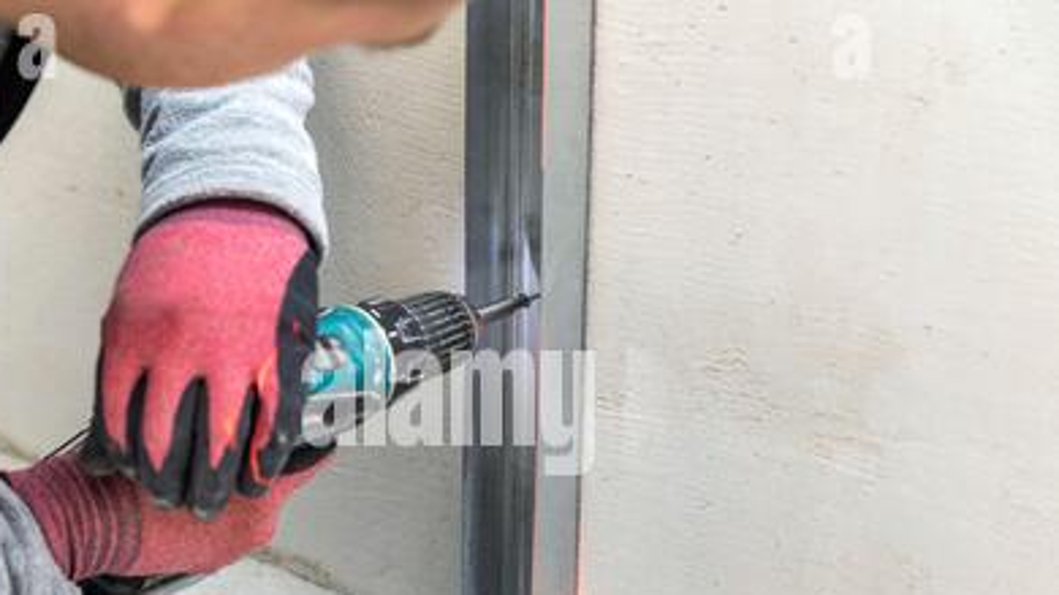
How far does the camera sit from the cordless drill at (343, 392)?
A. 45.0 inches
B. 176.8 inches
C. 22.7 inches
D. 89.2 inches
A

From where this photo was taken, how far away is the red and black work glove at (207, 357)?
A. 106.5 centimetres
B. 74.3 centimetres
A

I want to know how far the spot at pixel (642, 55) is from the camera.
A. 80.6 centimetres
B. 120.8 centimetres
B

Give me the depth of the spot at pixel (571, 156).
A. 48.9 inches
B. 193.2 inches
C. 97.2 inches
A

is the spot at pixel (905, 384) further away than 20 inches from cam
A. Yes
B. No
A

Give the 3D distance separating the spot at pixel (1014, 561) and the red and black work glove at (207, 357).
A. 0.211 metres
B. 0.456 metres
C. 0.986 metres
B

